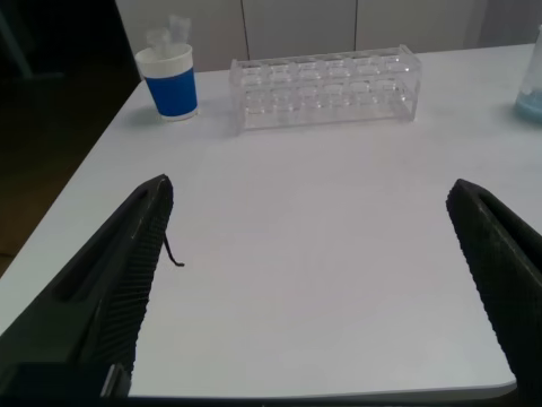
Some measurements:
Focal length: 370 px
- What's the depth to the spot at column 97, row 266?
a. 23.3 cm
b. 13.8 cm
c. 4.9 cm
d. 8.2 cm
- d.
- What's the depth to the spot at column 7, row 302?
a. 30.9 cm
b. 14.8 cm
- a.
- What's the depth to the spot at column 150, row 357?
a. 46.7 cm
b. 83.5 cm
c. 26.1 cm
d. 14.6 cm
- c.
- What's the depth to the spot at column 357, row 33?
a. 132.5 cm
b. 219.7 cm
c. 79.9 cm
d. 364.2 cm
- a.
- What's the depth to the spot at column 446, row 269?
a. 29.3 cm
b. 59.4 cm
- a.
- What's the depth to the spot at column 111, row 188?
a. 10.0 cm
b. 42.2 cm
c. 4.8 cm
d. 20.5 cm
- b.
